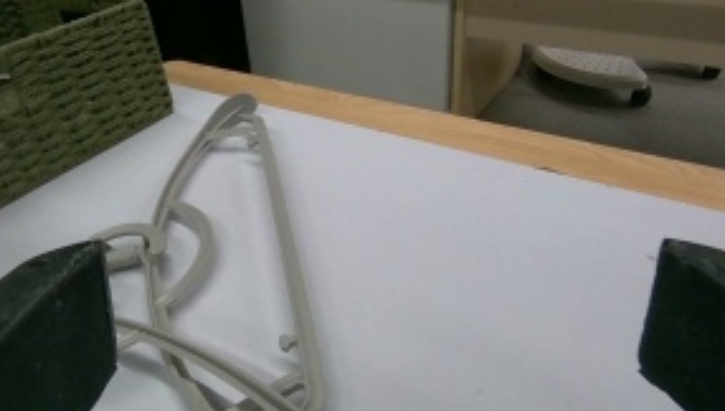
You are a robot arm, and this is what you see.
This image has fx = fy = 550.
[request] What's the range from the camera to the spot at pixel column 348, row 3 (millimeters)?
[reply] 1590 mm.
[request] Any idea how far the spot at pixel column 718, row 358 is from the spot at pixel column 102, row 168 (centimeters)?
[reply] 49.9 cm.
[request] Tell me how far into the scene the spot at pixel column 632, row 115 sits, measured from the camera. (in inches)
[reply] 67.7 in.
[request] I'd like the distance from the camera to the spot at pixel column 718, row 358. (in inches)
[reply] 3.2 in.
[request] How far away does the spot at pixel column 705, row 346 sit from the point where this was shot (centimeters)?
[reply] 8.3 cm.
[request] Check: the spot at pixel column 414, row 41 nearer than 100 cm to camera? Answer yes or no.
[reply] No.
